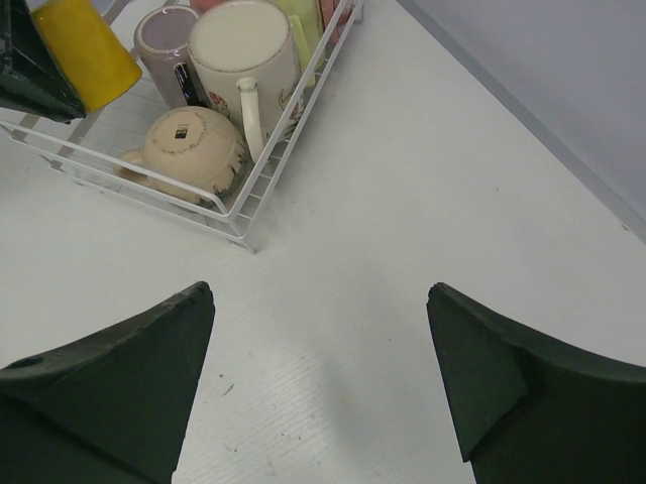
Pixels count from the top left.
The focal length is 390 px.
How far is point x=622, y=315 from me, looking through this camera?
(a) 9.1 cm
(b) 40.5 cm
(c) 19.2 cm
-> b
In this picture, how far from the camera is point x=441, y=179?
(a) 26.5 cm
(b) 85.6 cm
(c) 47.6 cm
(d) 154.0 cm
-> c
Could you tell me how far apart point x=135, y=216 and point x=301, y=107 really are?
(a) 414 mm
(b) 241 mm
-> b
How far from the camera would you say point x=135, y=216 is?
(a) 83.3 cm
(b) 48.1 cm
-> b
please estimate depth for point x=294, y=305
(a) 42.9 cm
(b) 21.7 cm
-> a
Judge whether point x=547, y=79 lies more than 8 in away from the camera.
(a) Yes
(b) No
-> a
